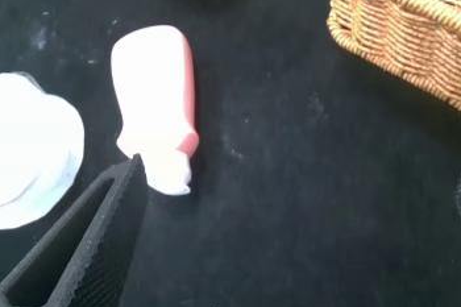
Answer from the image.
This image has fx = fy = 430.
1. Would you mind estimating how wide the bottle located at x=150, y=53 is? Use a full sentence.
In reality, the bottle located at x=150, y=53 is 48 millimeters wide.
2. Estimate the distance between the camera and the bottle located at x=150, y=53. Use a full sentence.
The range from the camera to the bottle located at x=150, y=53 is 281 millimeters.
